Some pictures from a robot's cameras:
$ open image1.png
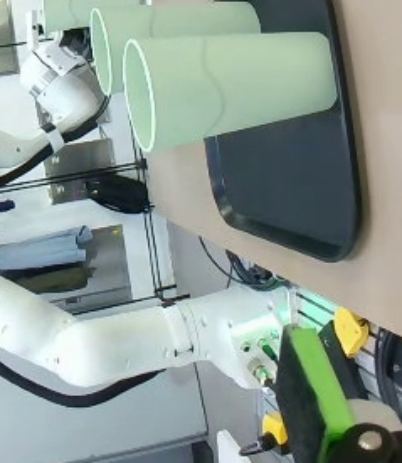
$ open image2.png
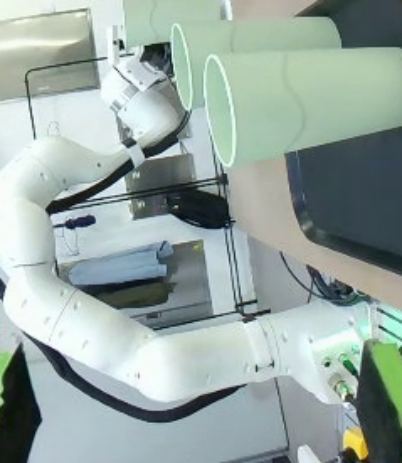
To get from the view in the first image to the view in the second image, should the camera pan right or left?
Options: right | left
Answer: left
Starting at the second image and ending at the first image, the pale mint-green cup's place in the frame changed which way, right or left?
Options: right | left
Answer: left
